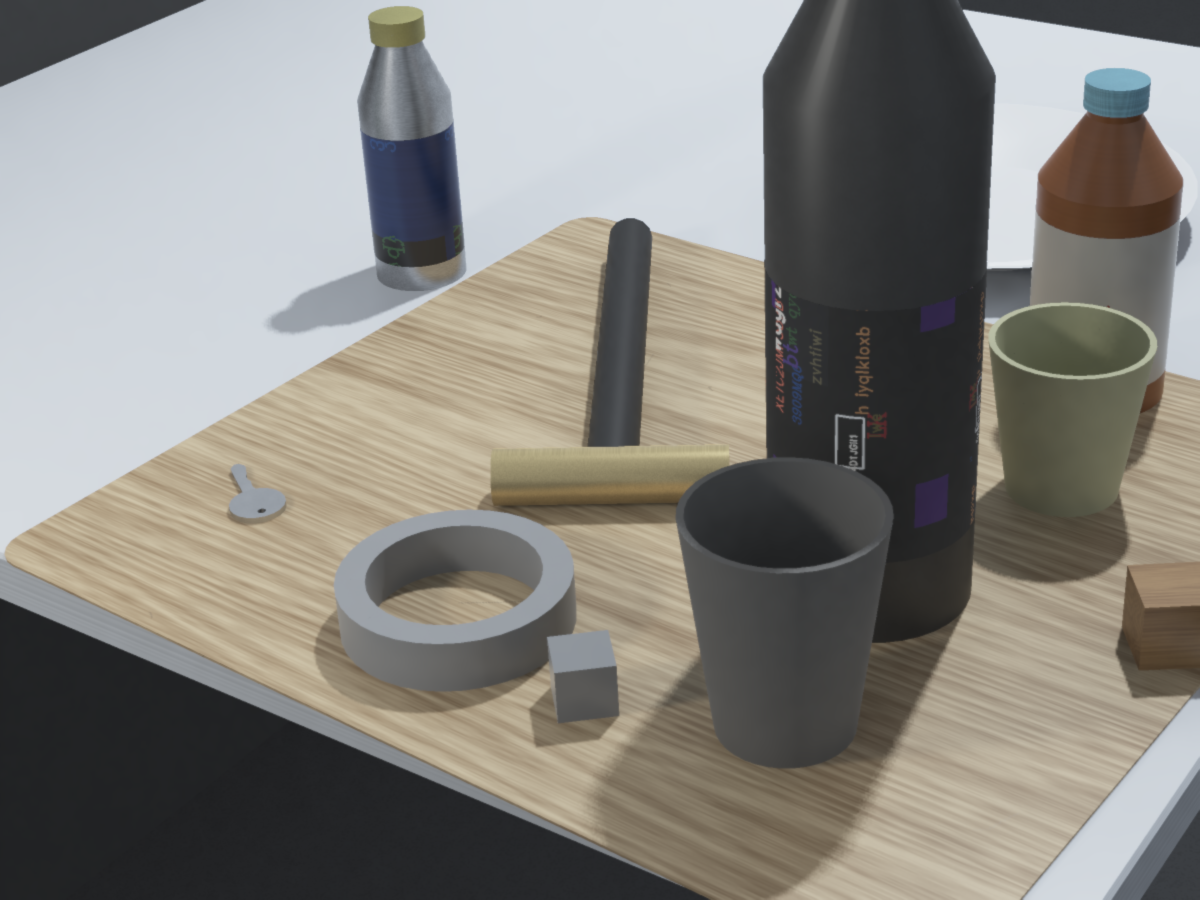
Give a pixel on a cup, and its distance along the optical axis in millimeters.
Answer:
(790, 619), 770 millimeters

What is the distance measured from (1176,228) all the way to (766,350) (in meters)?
0.257

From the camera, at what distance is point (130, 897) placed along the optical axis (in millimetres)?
1798

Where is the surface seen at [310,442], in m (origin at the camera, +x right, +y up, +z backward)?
(-0.144, 0.004, -1.053)

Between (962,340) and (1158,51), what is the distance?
0.726m

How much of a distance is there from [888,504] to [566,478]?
220mm

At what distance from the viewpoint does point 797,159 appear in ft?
2.593

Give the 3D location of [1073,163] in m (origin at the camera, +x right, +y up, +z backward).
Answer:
(0.221, 0.134, -0.988)

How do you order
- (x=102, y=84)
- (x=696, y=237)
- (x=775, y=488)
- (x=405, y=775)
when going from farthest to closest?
1. (x=405, y=775)
2. (x=102, y=84)
3. (x=696, y=237)
4. (x=775, y=488)

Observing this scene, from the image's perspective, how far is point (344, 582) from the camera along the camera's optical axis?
900 mm

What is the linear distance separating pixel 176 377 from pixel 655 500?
0.295 meters

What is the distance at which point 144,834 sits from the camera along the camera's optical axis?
1.865 m

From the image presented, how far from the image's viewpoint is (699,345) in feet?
3.681

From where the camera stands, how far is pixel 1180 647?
0.853 metres

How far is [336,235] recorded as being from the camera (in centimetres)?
127.0

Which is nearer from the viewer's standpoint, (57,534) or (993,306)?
(57,534)

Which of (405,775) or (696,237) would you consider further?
(405,775)

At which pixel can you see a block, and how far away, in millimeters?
[583,676], 838 millimeters

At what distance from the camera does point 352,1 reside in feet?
5.410
